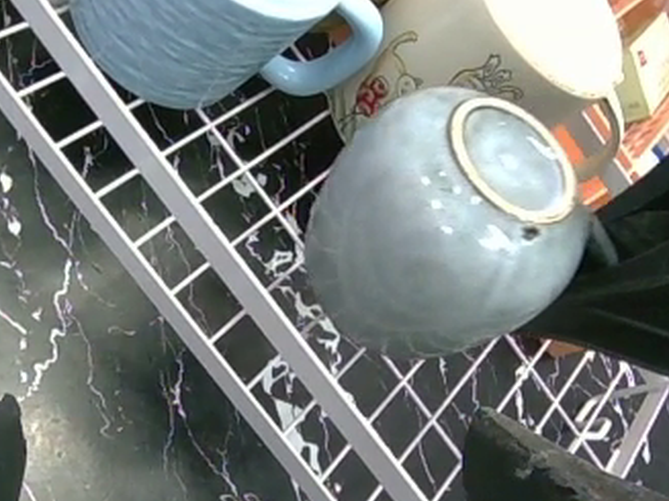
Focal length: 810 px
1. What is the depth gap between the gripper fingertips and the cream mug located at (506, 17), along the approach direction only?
Close to 241 mm.
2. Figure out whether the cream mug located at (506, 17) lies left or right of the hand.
Right, that's it.
